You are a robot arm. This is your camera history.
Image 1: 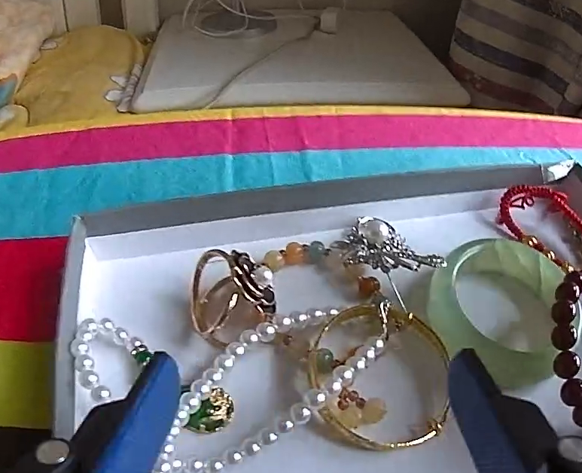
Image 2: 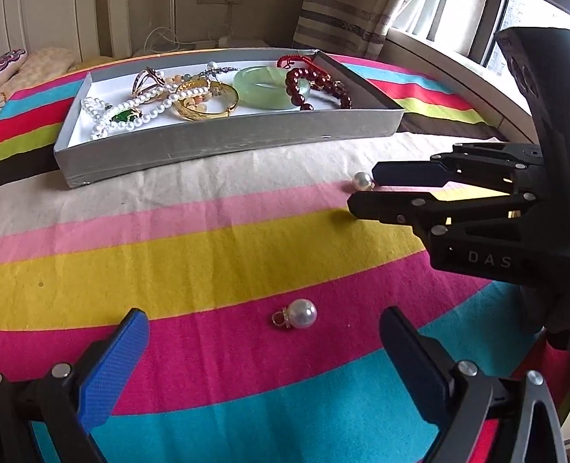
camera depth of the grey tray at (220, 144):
185 millimetres
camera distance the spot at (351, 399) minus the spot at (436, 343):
27 millimetres
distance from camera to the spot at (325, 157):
212 millimetres
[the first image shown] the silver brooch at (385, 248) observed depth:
211 millimetres
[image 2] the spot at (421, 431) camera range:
99 millimetres
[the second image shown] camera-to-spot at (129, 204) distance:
154 millimetres
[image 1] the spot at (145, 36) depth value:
883 millimetres
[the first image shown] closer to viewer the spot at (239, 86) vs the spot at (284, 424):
the spot at (284, 424)
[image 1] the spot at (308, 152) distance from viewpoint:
296 millimetres
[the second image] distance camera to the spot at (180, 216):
155 millimetres
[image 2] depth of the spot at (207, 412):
96 millimetres
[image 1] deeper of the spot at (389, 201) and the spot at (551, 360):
the spot at (389, 201)
